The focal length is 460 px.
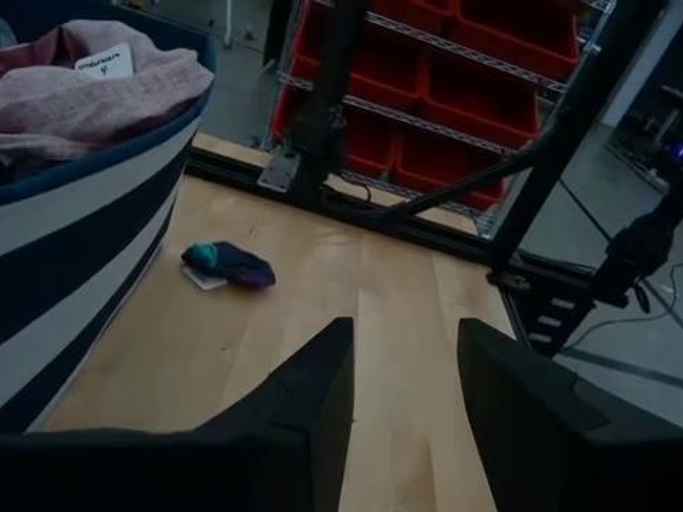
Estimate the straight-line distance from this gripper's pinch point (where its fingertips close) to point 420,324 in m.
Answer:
0.531

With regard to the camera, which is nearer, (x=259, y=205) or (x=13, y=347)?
(x=13, y=347)

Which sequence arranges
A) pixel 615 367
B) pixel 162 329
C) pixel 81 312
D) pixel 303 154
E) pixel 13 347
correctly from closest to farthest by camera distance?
pixel 13 347
pixel 81 312
pixel 162 329
pixel 303 154
pixel 615 367

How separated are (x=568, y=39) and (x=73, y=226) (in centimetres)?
226.5

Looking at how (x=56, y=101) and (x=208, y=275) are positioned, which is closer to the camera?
(x=56, y=101)

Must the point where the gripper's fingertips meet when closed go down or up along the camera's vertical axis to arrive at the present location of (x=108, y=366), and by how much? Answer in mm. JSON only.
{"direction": "down", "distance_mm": 82}

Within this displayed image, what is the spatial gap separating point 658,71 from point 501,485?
668.8 centimetres

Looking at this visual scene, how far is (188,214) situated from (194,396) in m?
0.322

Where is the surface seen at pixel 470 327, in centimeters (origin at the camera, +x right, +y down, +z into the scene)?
(2.8, 1.6, 9.8)

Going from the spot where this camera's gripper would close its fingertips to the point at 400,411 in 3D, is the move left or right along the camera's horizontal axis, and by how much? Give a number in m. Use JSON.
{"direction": "right", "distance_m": 0.047}

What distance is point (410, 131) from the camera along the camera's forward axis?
2.148 metres

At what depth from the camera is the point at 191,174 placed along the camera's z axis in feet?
2.531

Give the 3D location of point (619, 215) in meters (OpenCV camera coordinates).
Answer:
(2.437, -0.356, 3.893)

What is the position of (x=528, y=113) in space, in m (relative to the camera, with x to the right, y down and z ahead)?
(0.852, -0.651, 2.054)

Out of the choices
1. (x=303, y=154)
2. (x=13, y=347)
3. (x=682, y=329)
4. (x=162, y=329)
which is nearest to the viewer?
(x=13, y=347)

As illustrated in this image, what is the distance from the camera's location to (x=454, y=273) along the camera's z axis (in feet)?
2.532

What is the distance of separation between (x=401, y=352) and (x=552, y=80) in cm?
185.1

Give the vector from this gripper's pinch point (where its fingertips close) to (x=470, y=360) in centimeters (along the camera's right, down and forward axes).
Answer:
(1.1, 0.2, -1.3)

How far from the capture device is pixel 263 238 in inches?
26.95

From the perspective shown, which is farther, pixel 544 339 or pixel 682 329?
pixel 682 329

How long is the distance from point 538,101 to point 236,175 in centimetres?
173.5

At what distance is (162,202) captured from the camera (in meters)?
0.402

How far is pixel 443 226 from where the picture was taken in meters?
0.859

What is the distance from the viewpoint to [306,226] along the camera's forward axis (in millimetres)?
749

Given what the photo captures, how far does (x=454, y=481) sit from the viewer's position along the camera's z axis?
436 mm

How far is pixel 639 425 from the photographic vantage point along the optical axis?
0.058 meters

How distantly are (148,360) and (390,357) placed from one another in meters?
0.267
